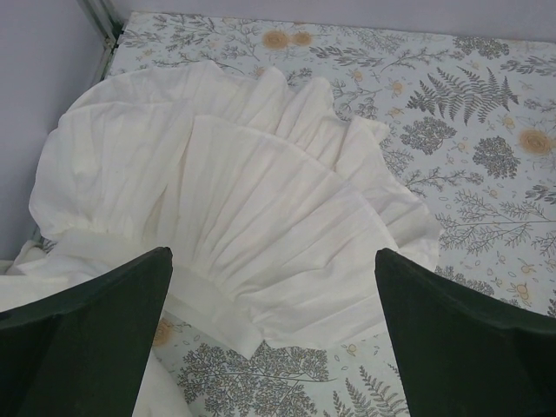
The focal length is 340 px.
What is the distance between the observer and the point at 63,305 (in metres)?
0.085

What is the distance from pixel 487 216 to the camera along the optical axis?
1.323 feet

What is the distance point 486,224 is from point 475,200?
3.2 centimetres

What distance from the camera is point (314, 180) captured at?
1.259 ft

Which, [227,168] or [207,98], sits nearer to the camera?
[227,168]

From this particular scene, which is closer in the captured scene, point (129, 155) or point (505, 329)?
point (505, 329)

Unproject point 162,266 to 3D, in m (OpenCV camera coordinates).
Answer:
(-0.049, 0.022, 0.140)

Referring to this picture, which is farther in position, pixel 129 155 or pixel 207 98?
pixel 207 98

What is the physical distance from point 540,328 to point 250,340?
303 millimetres

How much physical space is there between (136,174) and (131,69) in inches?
8.22

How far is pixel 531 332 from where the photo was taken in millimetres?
60

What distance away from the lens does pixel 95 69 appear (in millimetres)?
536

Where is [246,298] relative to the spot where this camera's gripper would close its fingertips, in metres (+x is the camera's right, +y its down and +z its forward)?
(-0.030, 0.067, 0.190)

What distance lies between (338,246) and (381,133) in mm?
155

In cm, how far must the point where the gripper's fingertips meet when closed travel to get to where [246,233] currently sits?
22.2

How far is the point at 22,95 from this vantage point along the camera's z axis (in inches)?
16.20

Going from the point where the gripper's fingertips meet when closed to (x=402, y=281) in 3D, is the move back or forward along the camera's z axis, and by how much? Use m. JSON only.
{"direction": "back", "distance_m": 0.031}

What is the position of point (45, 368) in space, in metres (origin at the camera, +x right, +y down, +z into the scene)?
(-0.050, 0.033, 0.071)

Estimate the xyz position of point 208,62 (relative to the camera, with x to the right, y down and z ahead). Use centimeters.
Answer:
(-10.2, -21.5, 47.7)

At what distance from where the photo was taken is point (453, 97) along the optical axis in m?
0.466

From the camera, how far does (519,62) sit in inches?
19.13

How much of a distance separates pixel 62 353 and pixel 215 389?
11.99 inches

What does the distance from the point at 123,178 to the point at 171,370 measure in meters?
0.217

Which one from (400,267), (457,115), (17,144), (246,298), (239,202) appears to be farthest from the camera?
(457,115)

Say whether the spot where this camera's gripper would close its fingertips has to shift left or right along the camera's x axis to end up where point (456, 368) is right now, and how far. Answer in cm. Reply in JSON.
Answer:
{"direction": "right", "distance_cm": 4.8}

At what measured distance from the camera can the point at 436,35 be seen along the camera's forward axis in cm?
50.8

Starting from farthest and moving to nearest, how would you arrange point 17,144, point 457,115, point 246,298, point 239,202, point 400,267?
point 457,115
point 17,144
point 239,202
point 246,298
point 400,267
